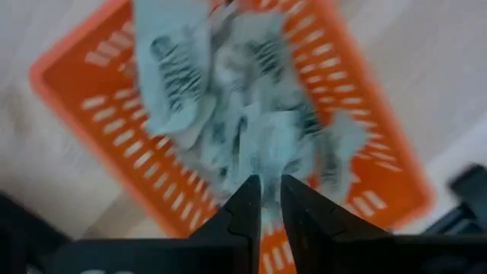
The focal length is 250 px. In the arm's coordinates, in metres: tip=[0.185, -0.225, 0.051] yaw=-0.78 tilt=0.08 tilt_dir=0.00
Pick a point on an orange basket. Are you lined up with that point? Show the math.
Orange basket: pixel (81, 84)
Where the gripper would land: (264, 169)
Error right in the image ≈ -0.080 m
Error up in the image ≈ 0.042 m
Image right, in the arm's axes = (cos(yaw), sin(yaw)) = (cos(-0.78), sin(-0.78)) = (0.711, -0.703)
Image up, in the arm's axes = (-sin(yaw), cos(yaw)) = (0.703, 0.711)
Move = error right × image right + error up × image up = -0.080 × (0.711, -0.703) + 0.042 × (0.703, 0.711) = (-0.027, 0.086) m
New position = tip + move = (0.185, -0.225) + (-0.027, 0.086) = (0.158, -0.139) m
Distance to move = √((-0.027)² + 0.086²) = 0.090 m
Lined up (within 0.02 m)? 0.090 ≥ 0.02, so no
